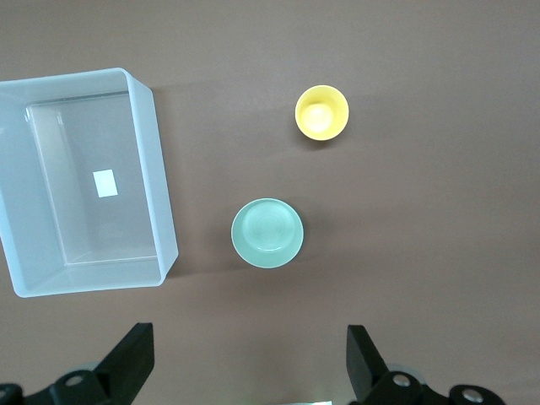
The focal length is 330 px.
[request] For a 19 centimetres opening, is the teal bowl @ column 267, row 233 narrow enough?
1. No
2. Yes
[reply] 2
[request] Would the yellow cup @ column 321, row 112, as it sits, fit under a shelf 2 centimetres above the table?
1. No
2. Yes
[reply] 1
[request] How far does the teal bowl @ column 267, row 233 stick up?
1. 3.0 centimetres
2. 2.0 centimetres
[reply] 2
